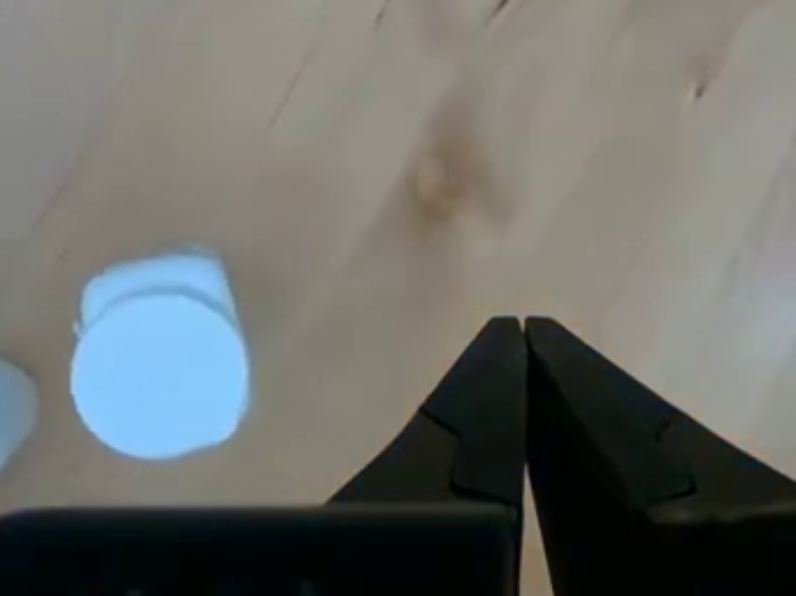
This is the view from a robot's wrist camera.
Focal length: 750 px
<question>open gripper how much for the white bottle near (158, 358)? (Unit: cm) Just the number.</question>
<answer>3.9</answer>
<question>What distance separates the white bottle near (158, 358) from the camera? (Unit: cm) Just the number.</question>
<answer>17.4</answer>
